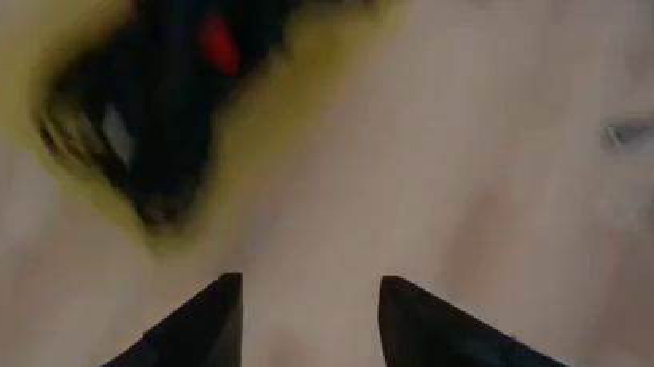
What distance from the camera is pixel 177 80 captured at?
0.798 ft

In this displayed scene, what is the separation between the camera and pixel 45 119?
259 mm

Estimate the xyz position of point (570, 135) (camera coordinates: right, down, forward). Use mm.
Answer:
(165, -32, 373)

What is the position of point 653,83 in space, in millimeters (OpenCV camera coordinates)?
(233, -71, 400)

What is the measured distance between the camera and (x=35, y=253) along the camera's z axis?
257mm

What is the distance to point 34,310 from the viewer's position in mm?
254

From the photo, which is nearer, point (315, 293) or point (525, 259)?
point (315, 293)

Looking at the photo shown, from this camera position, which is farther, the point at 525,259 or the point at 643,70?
the point at 643,70

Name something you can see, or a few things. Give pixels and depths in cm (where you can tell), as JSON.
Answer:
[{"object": "red band", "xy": [218, 42]}, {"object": "tray", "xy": [11, 83], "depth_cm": 26.0}]

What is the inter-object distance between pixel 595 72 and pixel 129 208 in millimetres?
327

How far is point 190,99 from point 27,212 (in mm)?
108

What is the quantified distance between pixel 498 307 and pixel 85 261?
0.849ft

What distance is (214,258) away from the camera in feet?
0.943

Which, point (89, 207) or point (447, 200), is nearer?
point (89, 207)

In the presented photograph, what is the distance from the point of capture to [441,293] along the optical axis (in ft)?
1.092

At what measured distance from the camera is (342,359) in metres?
0.308

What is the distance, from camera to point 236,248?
29.2 cm

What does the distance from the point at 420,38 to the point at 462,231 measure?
126mm
